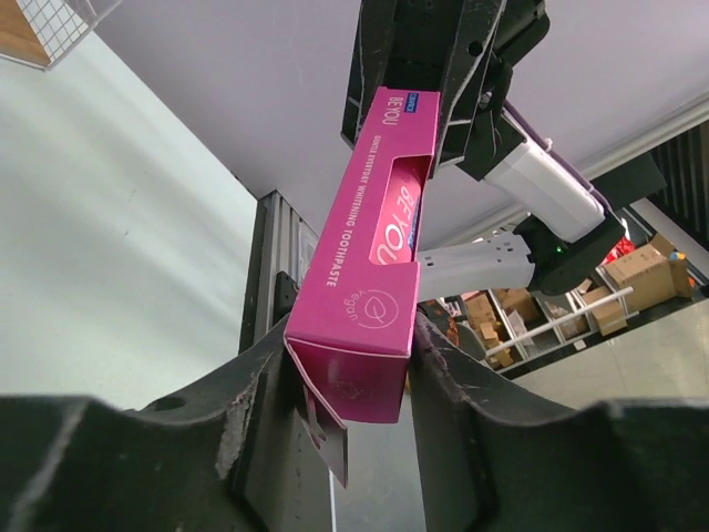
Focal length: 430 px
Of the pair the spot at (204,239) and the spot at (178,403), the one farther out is the spot at (204,239).
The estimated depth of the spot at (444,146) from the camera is ten inches.
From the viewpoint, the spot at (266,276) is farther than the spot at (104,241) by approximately nine inches.
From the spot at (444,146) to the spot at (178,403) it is nine inches.
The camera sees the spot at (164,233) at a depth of eighteen inches.
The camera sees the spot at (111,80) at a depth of twenty inches.
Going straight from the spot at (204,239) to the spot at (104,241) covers six inches.
